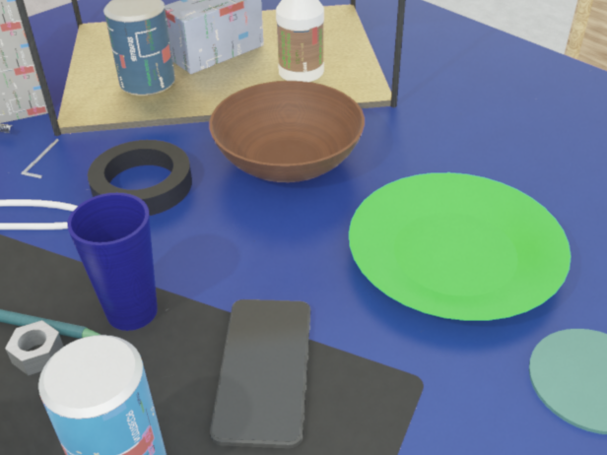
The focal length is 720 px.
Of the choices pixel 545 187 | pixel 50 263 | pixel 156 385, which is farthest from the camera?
pixel 545 187

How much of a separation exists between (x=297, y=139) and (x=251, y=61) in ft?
0.64

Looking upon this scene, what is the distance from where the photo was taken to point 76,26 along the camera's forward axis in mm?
1115

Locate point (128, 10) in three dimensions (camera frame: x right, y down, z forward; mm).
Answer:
(-214, -265, 877)

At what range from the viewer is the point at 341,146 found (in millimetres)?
833

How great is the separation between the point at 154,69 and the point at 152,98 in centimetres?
4.0

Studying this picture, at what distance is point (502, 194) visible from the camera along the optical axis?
29.94 inches

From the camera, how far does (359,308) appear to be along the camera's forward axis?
66.6 cm

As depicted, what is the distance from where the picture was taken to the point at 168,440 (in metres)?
0.56

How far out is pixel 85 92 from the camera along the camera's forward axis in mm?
947

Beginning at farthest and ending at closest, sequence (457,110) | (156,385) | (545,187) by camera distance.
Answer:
(457,110) > (545,187) > (156,385)

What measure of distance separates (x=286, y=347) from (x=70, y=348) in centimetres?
20.2

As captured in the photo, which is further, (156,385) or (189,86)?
(189,86)

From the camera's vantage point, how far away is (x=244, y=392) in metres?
0.59

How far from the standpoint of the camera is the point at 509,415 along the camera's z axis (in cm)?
57.8

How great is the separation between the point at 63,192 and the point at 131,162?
0.272 ft

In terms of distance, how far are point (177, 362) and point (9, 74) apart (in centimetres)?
46.9

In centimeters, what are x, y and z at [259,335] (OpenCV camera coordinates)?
(-3.9, 9.5, 63.2)

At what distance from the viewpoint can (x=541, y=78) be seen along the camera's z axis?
975mm

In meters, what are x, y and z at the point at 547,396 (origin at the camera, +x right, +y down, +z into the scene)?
(0.199, 0.138, 0.586)

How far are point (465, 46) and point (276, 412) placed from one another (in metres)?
0.68

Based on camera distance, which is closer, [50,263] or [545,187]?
[50,263]
